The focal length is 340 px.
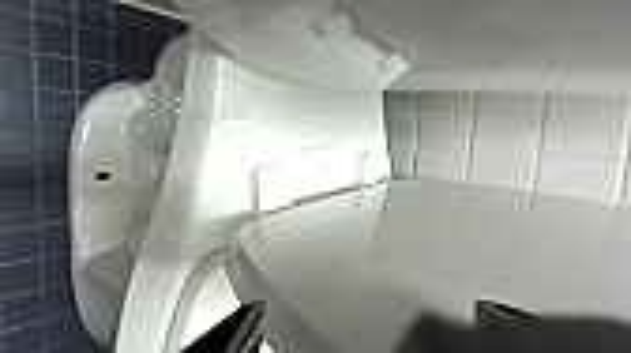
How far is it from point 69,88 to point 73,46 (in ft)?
0.223

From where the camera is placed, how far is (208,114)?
0.872 feet

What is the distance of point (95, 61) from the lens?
1.875 ft

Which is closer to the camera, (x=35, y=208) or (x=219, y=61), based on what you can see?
(x=219, y=61)

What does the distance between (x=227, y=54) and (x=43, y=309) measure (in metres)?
0.542

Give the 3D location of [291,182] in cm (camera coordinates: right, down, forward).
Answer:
(-1.9, -0.4, 32.8)

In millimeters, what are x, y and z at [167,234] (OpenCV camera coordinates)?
(-110, 37, 259)

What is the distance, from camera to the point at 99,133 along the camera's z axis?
0.557 m

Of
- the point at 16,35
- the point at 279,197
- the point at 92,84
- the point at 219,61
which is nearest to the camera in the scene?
the point at 219,61

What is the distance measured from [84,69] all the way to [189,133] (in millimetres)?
432

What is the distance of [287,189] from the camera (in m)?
0.325

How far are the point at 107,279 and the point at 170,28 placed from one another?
0.490 m

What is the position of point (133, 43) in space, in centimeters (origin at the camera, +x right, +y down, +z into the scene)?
(-32.7, -26.4, 61.9)

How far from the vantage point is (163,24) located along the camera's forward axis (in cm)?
66.1

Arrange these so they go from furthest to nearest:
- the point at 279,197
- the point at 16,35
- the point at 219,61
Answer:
the point at 16,35 > the point at 279,197 > the point at 219,61

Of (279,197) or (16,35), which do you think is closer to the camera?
(279,197)

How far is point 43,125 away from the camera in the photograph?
0.520 m

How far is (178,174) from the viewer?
26.6cm

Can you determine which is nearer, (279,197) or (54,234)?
(279,197)

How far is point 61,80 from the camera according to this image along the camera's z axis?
1.757 feet

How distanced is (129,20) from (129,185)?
0.303 meters

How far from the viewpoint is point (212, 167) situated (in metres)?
0.267

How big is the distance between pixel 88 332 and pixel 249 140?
53.2 cm
